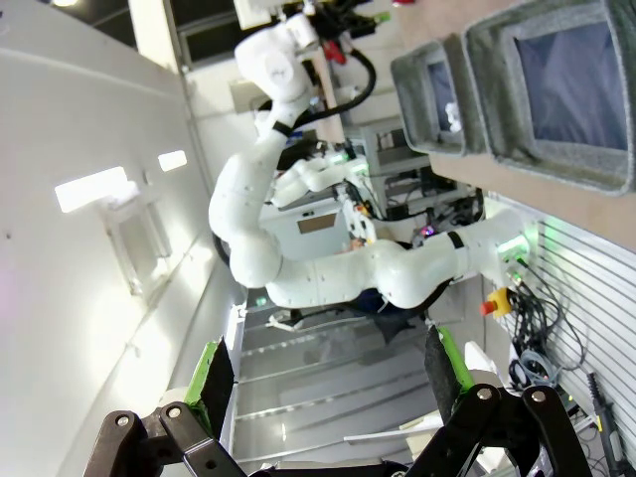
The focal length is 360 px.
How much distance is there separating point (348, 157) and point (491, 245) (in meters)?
1.792

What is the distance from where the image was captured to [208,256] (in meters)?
4.542

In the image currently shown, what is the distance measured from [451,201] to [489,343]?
1.283 m

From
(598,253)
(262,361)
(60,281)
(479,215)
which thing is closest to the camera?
(598,253)

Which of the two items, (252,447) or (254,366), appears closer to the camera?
(252,447)

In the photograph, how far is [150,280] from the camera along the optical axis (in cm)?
296.8

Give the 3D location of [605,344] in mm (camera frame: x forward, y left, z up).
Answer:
(554, -595, -200)

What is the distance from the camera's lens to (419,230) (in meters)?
2.714

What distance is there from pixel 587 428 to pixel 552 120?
2.296 feet

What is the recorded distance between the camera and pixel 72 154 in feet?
6.797

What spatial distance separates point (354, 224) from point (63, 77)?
253.7cm

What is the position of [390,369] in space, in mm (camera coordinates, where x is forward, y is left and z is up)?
(4245, -915, -1505)

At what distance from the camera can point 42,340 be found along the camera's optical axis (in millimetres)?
1464

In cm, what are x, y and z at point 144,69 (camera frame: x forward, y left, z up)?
(368.4, 206.5, 214.6)

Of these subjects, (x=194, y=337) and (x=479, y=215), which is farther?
(x=194, y=337)

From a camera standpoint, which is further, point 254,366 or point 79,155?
point 254,366

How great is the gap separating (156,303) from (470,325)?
2826 mm

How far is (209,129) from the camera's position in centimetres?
552.2

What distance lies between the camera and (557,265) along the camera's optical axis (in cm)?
69.0

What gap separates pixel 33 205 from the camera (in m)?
1.603

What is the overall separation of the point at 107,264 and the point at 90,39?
2037mm

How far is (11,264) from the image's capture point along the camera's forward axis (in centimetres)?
134.7

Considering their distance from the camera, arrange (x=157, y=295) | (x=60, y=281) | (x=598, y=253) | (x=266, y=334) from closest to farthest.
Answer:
(x=598, y=253)
(x=60, y=281)
(x=157, y=295)
(x=266, y=334)
